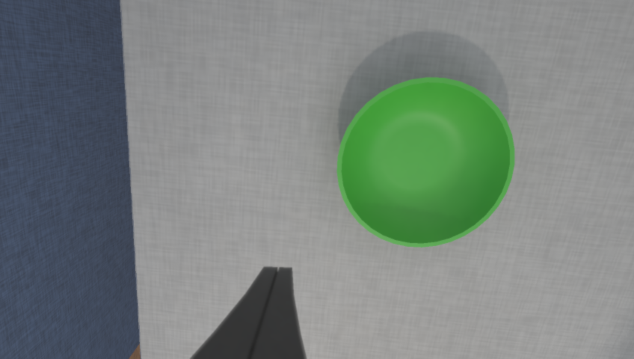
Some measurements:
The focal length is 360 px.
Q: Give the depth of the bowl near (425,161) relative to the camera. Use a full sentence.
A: From the lens, the bowl near (425,161) is about 0.256 metres away.
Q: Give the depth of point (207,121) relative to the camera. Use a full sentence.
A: From the lens, point (207,121) is about 0.258 metres away.
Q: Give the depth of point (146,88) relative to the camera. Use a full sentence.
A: From the lens, point (146,88) is about 0.253 metres away.
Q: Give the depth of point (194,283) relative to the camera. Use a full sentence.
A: From the lens, point (194,283) is about 0.298 metres away.
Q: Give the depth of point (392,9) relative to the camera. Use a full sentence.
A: From the lens, point (392,9) is about 0.232 metres away.
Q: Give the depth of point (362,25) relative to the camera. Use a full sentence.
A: From the lens, point (362,25) is about 0.235 metres away.
